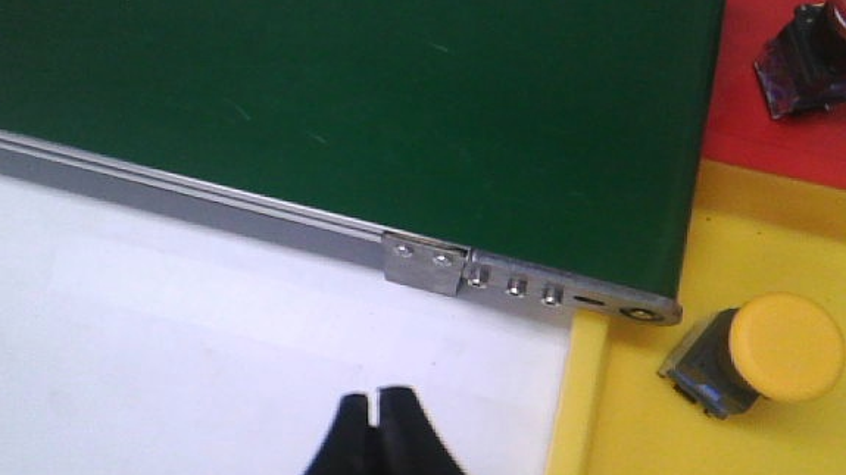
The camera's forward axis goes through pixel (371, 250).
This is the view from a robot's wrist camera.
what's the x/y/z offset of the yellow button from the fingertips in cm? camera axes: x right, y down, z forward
(14.0, -0.1, 13.5)
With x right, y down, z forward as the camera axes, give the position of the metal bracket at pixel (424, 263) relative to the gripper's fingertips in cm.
(1.8, -2.7, 17.6)
